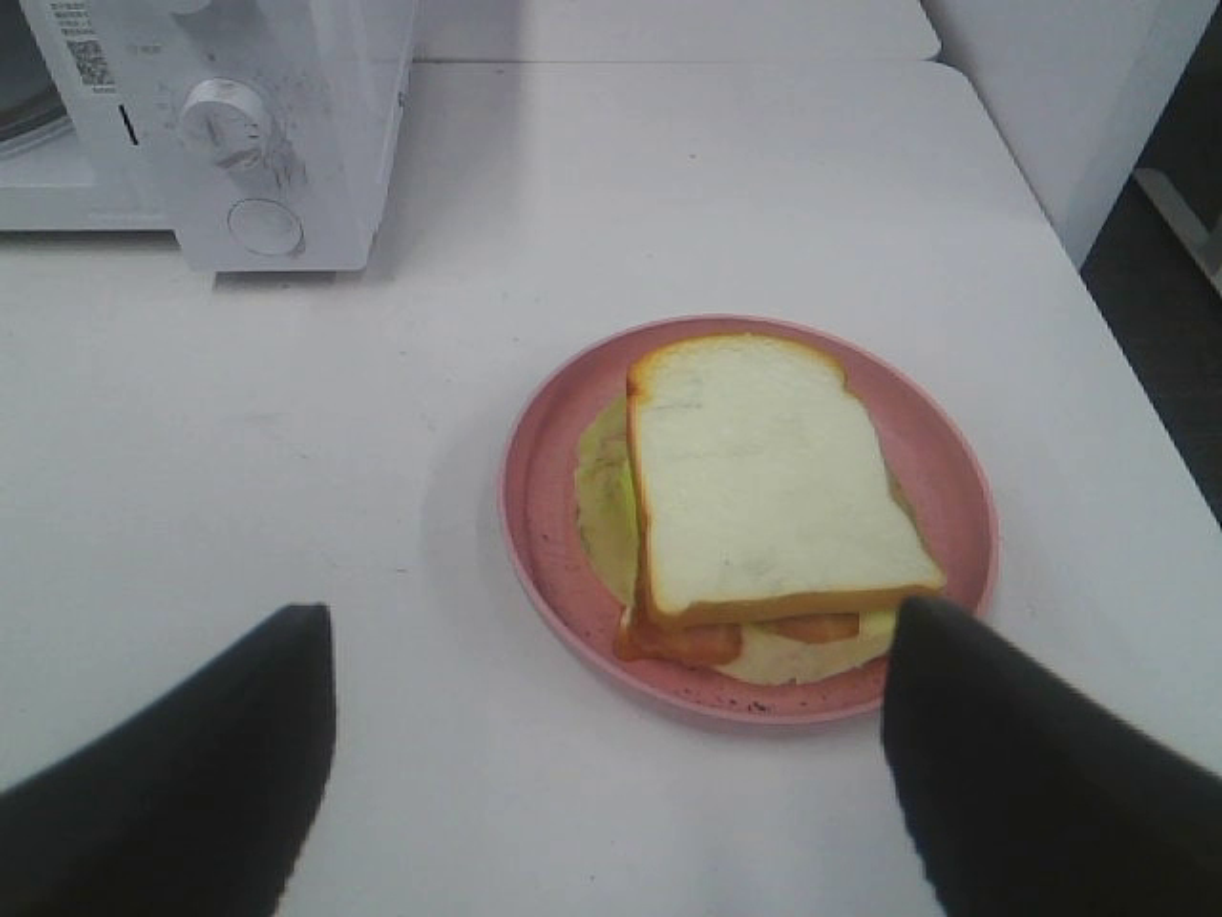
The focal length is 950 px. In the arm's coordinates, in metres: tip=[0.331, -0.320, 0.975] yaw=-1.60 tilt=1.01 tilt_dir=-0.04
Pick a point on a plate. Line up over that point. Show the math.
Plate: pixel (554, 478)
Where the gripper would land: below the picture
Gap right in the picture ~ -0.013 m
Gap up in the picture ~ 0.193 m
Picture right, in the arm's axes = (cos(yaw), sin(yaw)) = (cos(-1.60), sin(-1.60)) = (-0.029, -1.000)
Picture up, in the arm's axes = (-sin(yaw), cos(yaw)) = (1.000, -0.029)
Move = gap right * picture right + gap up * picture up = -0.013 * (-0.029, -1.000) + 0.193 * (1.000, -0.029) = (0.193, 0.007) m
New position = tip + move = (0.331, -0.320) + (0.193, 0.007) = (0.524, -0.313) m
Length of the move = sqrt(0.193**2 + 0.007**2) = 0.193 m
Lined up to begin with (within 0.02 m)? 0.193 >= 0.02, so no
